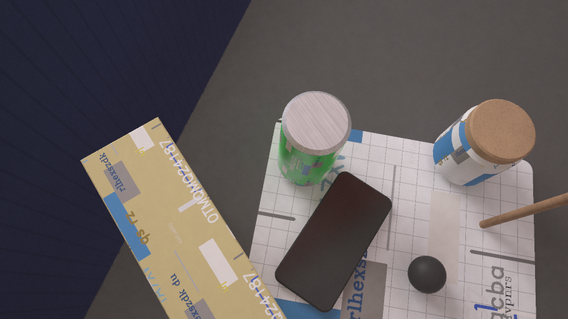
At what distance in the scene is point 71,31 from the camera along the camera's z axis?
48.4 centimetres

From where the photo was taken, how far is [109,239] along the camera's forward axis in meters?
0.824

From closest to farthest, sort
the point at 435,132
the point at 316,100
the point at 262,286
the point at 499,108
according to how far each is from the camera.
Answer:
the point at 262,286 → the point at 316,100 → the point at 499,108 → the point at 435,132

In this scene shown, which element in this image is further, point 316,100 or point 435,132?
point 435,132

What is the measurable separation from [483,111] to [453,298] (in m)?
0.208

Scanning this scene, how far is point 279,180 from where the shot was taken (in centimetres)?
48.6

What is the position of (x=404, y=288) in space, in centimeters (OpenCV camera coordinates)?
(13.4, 14.4, 45.4)

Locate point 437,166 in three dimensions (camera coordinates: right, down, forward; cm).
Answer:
(18.5, 0.8, 49.1)

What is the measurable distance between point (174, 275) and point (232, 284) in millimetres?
38

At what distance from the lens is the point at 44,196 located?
1.833ft

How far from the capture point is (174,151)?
0.284m

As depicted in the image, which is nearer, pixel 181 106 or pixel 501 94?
pixel 501 94

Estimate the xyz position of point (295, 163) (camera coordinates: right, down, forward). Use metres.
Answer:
(0.012, 0.004, 0.411)

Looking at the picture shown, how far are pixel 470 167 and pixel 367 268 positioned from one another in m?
0.157

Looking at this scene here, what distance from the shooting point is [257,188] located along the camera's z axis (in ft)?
1.585

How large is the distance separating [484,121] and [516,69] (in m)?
0.196

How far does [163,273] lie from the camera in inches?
10.18

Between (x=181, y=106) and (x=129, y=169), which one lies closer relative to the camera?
(x=129, y=169)

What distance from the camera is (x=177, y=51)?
2.588 feet

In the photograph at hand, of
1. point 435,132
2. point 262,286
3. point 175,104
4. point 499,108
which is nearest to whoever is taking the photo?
point 262,286

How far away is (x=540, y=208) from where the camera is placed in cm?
37.6

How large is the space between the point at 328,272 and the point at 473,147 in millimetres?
201

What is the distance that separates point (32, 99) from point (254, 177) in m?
0.269
